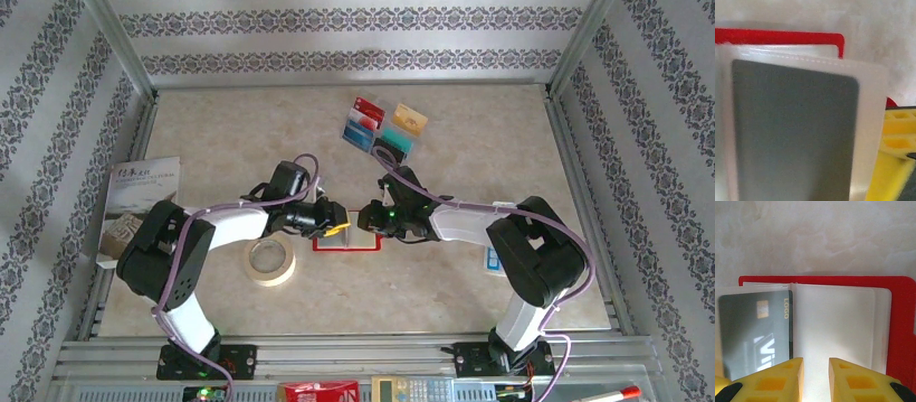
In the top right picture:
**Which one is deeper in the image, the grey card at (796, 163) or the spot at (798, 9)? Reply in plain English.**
When the spot at (798, 9) and the grey card at (796, 163) are compared by camera distance, the farther is the spot at (798, 9).

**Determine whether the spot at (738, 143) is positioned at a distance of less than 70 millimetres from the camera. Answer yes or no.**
No.

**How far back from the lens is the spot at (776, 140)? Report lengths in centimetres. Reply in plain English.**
Along the camera's viewing axis, the spot at (776, 140) is 8.9 centimetres out.

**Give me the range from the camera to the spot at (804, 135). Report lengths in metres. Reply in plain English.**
Looking through the camera, the spot at (804, 135) is about 0.079 metres away.

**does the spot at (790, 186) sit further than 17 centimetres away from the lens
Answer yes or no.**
No.

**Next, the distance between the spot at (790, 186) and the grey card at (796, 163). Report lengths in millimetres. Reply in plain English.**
Going straight from the spot at (790, 186) to the grey card at (796, 163) covers 10 millimetres.

